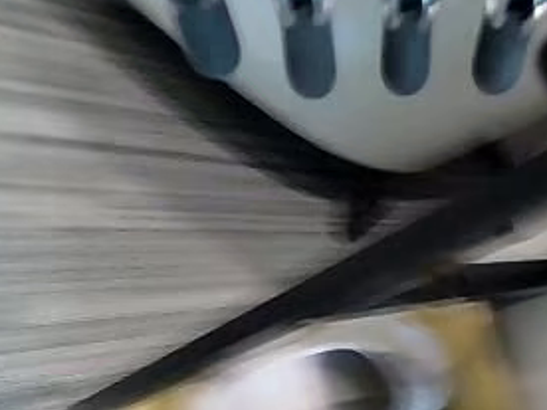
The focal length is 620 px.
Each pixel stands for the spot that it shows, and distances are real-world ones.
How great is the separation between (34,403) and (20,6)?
0.492 metres

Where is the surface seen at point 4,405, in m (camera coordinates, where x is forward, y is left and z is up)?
(0.640, 0.259, -0.198)

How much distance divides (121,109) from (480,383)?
58.4 cm

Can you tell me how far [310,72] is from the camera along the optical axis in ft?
0.610

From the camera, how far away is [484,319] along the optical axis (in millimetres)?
578

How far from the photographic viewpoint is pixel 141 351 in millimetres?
738

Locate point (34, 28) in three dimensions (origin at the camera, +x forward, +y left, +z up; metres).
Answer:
(0.868, 0.284, 0.209)

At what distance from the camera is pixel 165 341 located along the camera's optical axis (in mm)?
758

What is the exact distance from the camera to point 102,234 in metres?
0.782

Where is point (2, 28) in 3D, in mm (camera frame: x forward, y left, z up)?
(845, 311, 201)

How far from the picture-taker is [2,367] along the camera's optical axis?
65.6 cm

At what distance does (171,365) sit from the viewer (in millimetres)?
558

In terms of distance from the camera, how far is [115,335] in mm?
732

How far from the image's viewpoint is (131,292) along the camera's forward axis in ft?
2.519

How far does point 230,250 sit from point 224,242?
0.013 m
